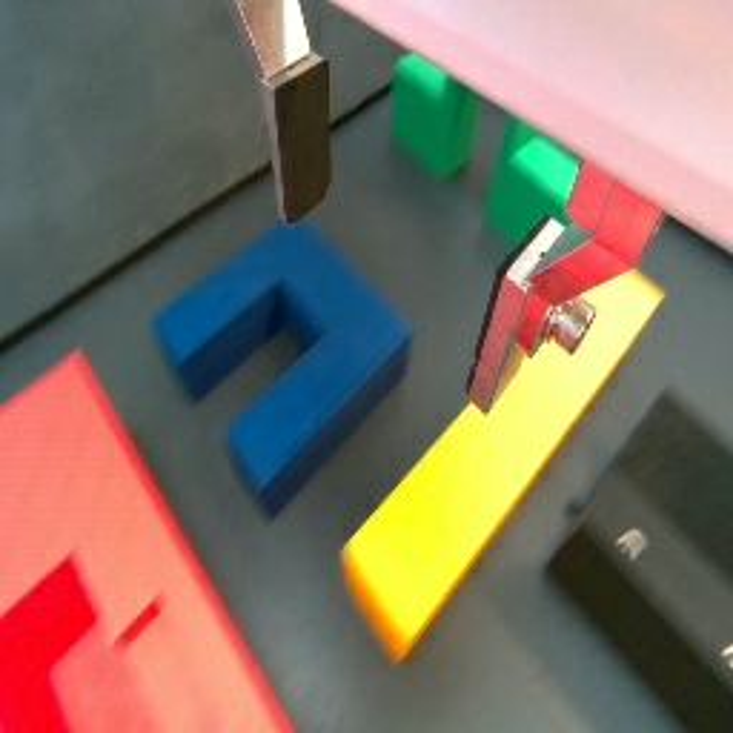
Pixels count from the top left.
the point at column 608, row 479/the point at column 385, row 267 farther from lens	point at column 385, row 267
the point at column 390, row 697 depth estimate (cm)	19.1
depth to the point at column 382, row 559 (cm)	17.9
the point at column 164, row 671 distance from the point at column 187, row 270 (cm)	19.6
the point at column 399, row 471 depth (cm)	23.6
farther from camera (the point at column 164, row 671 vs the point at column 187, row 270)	point at column 187, row 270
